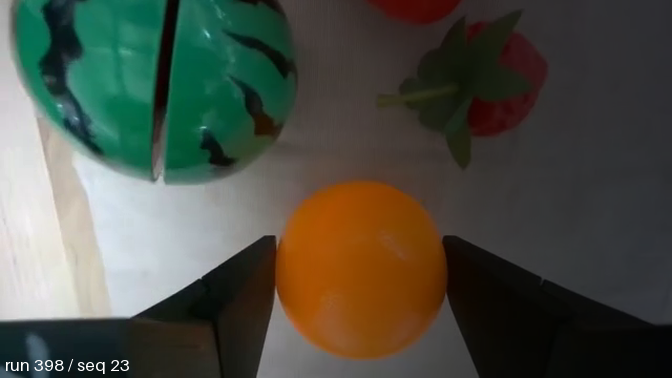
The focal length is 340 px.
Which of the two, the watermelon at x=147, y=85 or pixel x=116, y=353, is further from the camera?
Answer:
the watermelon at x=147, y=85
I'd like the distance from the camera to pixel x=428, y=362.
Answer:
15.0 centimeters
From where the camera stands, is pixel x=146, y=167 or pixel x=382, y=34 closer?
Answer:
pixel x=146, y=167
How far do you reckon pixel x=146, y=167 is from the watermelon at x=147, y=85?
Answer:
1.9 centimeters
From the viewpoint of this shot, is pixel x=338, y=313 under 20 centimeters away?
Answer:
yes
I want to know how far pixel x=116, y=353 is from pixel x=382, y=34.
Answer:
10.9 centimeters
